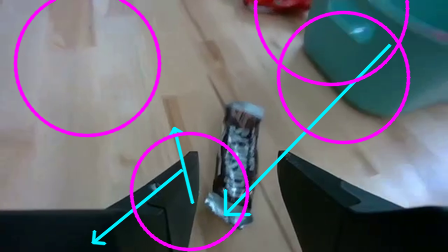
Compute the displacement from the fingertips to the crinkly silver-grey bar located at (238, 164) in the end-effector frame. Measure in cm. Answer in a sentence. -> Expressed in the hand's own frame, the displacement to the crinkly silver-grey bar located at (238, 164) is 0 centimetres to the left, 1 centimetre down and 2 centimetres forward.
